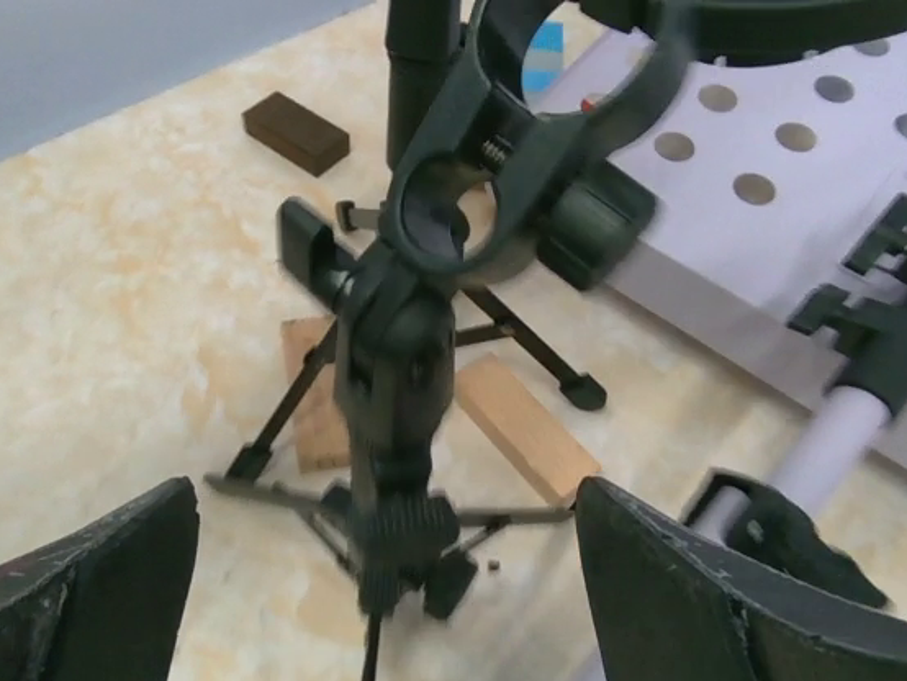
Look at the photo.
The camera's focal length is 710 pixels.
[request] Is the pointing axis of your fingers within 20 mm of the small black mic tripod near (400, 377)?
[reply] no
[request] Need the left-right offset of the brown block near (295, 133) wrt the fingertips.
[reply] left 5.9 cm
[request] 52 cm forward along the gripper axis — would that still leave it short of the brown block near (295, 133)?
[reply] no
